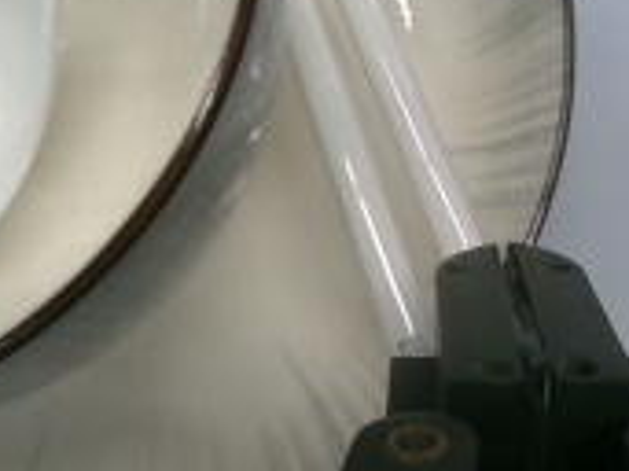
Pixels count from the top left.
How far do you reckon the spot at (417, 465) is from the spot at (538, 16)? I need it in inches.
4in.
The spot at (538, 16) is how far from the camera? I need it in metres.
0.13m.
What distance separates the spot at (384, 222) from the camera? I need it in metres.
0.13m.
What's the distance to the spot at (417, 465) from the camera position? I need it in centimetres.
7cm.
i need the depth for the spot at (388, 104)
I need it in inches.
6in.
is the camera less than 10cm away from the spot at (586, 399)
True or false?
True.
